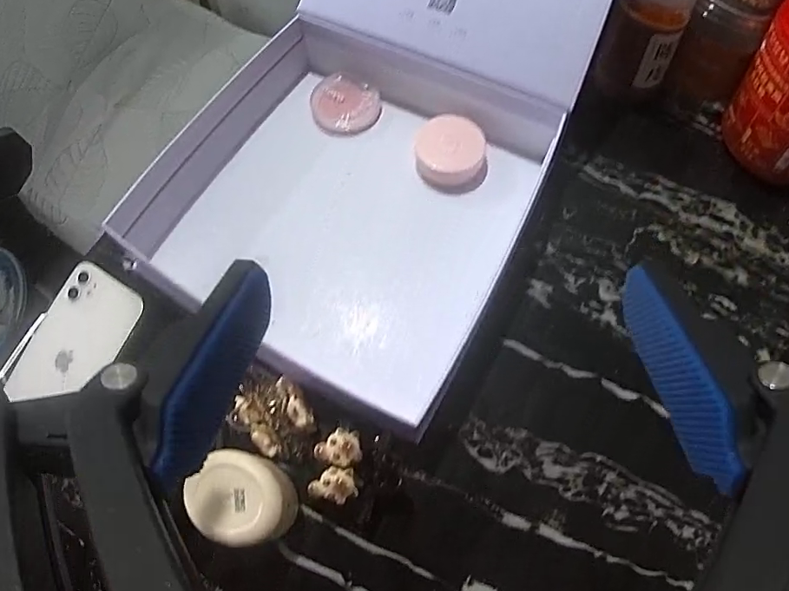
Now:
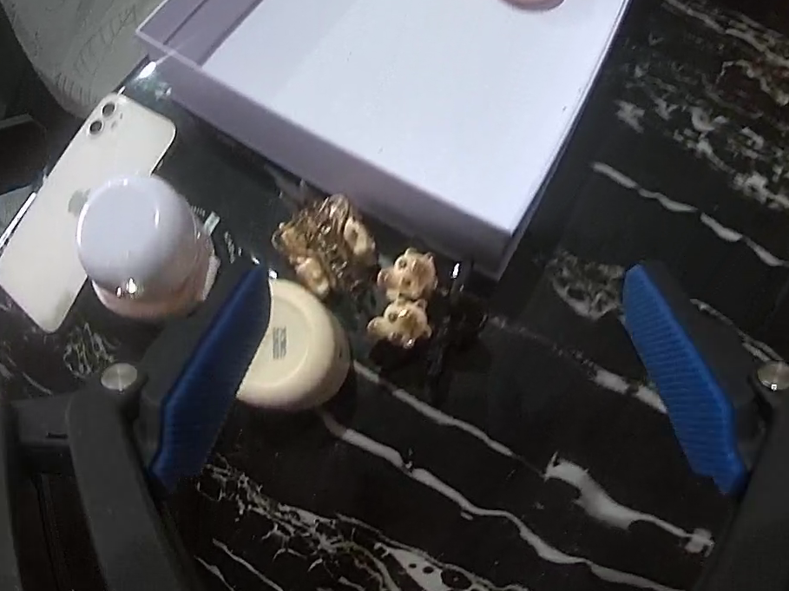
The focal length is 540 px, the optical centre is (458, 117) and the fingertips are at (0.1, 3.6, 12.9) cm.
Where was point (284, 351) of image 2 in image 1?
[243, 506]
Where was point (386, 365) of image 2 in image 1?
[327, 511]
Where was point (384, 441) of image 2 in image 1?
[329, 565]
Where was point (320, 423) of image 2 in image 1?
[277, 551]
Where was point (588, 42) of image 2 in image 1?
[501, 227]
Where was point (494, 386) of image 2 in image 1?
[416, 527]
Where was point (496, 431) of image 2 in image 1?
[419, 560]
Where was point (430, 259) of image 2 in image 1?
[356, 437]
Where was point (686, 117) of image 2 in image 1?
[593, 289]
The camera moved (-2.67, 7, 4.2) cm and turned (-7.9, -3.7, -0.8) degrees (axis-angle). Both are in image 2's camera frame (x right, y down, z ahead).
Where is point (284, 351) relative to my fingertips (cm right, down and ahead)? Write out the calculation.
Same point in image 1: (243, 506)
Lens distortion: too large to triangulate
Estimated depth ≈ 18.8 cm
Right of the camera ≈ -6.8 cm
Down from the camera ≈ 9.1 cm
Offset = (right, down, depth) − fingertips = (-6.8, 9.1, 18.8) − (0.1, 3.6, 12.9) = (-6.9, 5.5, 5.9) cm
Would the fingertips close on that exact spot? no
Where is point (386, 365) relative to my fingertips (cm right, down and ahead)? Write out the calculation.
Same point in image 1: (327, 511)
Lens distortion: too large to triangulate
Estimated depth ≈ 22.5 cm
Right of the camera ≈ -3.3 cm
Down from the camera ≈ 11.3 cm
Offset = (right, down, depth) − fingertips = (-3.3, 11.3, 22.5) − (0.1, 3.6, 12.9) = (-3.4, 7.7, 9.6) cm
Would the fingertips close on that exact spot? no
